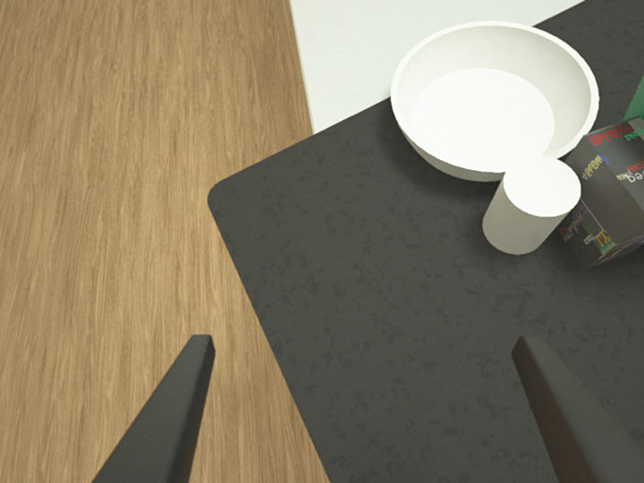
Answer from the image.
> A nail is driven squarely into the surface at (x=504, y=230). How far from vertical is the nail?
90°
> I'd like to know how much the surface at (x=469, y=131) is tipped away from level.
0°
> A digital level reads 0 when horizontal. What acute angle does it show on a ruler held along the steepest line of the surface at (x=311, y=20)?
0°
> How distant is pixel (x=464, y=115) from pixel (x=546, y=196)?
116 mm
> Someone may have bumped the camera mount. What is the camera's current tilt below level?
65°
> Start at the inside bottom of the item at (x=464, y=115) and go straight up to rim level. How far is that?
30 mm
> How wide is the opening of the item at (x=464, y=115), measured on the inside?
127 mm
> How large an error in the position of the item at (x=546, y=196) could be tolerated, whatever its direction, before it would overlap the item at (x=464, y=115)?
4 mm
